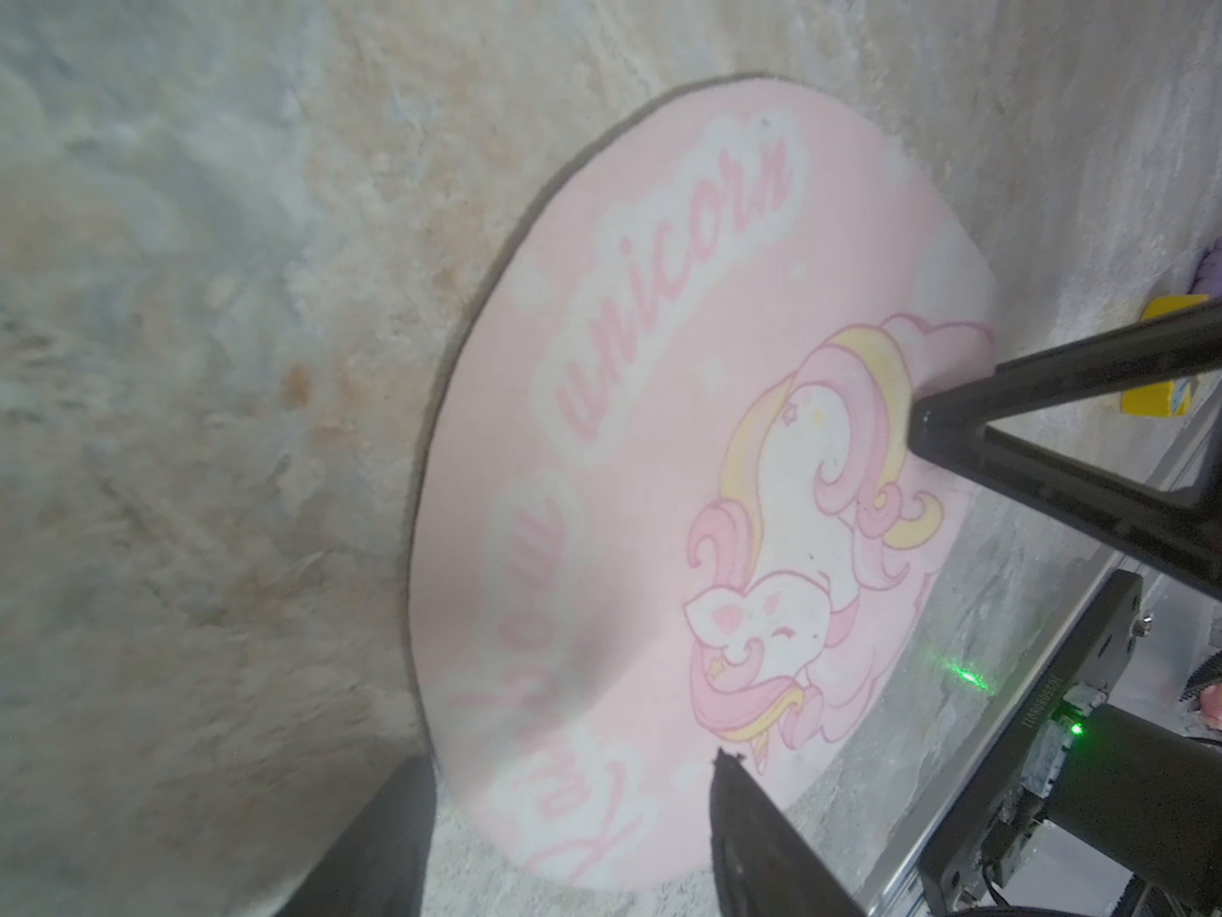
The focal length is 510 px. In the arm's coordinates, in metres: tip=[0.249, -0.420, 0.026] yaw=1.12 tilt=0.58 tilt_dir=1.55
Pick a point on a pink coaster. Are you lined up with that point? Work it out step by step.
Pink coaster: pixel (689, 526)
Going straight down, the gripper lands at: (553, 722)
Error right in the image ≈ 0.033 m
Error up in the image ≈ 0.034 m
Image right, in the arm's axes = (cos(yaw), sin(yaw)) = (cos(1.12), sin(1.12)) = (0.436, 0.900)
Image up, in the arm's axes = (-sin(yaw), cos(yaw)) = (-0.900, 0.436)
Move = error right × image right + error up × image up = 0.033 × (0.436, 0.900) + 0.034 × (-0.900, 0.436) = (-0.016, 0.045) m
New position = tip + move = (0.249, -0.420) + (-0.016, 0.045) = (0.233, -0.375) m
Length of the move = √((-0.016)² + 0.045²) = 0.048 m
Lined up (within 0.02 m)? 0.048 ≥ 0.02, so no
